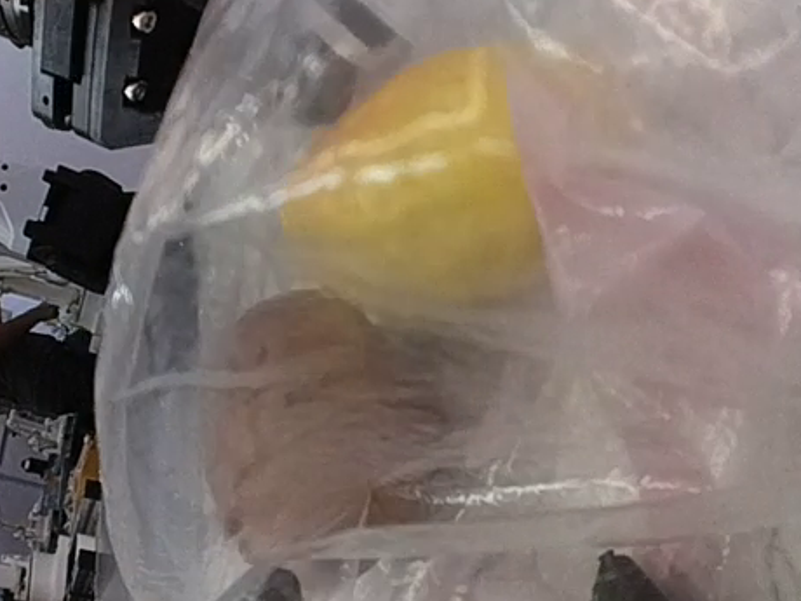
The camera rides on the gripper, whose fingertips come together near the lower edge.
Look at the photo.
Operator: Fingertips to the whitish zip strip @ (591, 499): how far? Give it in centimeters.
Robot: 4
